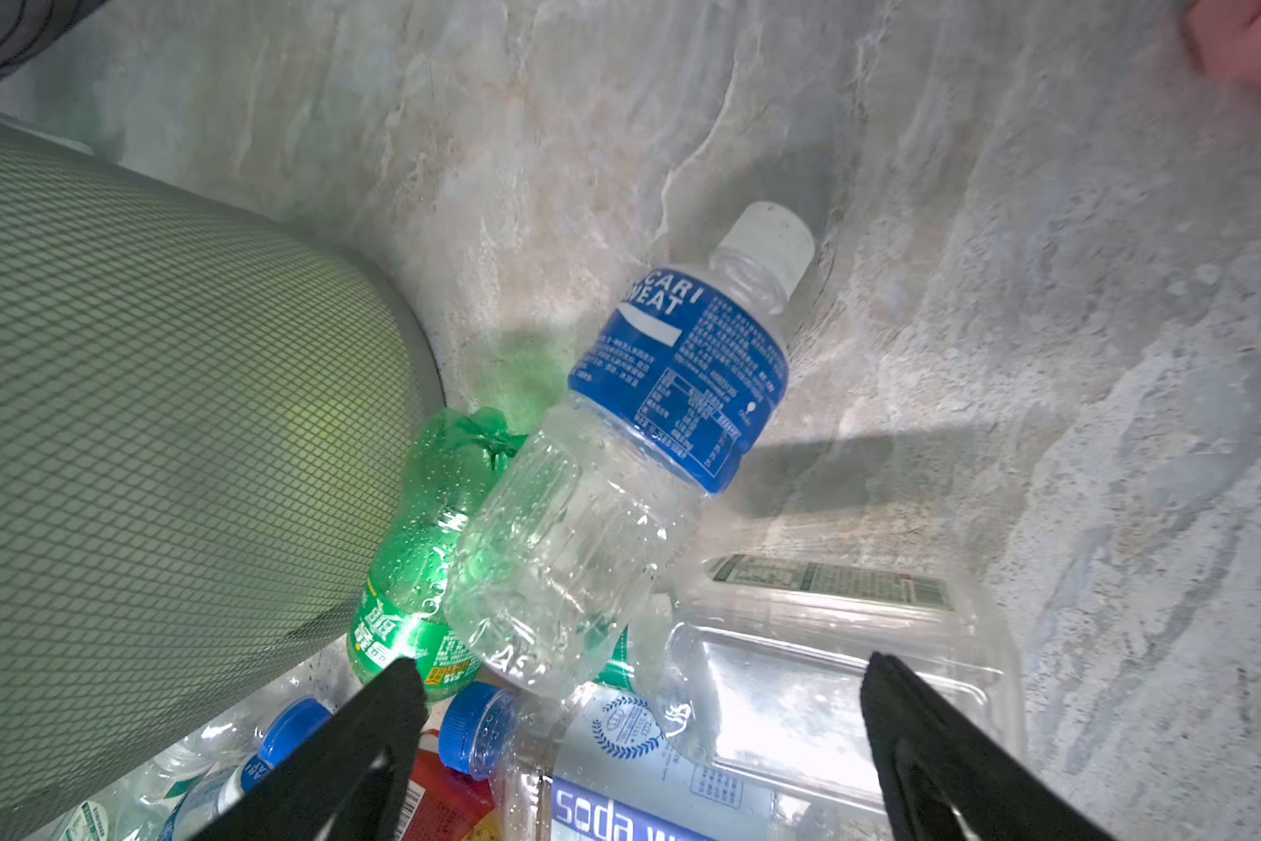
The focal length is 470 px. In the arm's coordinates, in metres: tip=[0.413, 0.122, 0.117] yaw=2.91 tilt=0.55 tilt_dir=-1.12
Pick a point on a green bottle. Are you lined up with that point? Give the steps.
Green bottle: pixel (423, 568)
Spot straight below the gripper: (731, 527)
Offset right in the image ≈ -0.109 m
Offset up in the image ≈ -0.010 m
Image right, in the arm's axes = (cos(yaw), sin(yaw)) = (cos(2.91), sin(2.91)) = (-0.973, 0.230)
Image up, in the arm's axes = (-sin(yaw), cos(yaw)) = (-0.230, -0.973)
Move = offset right × image right + offset up × image up = -0.109 × (-0.973, 0.230) + (-0.010) × (-0.230, -0.973) = (0.108, -0.015) m
New position = tip + move = (0.413, 0.122) + (0.108, -0.015) = (0.521, 0.107) m
Length of the move = √(0.108² + (-0.015)²) = 0.109 m
Lined up (within 0.02 m)? 0.109 ≥ 0.02, so no
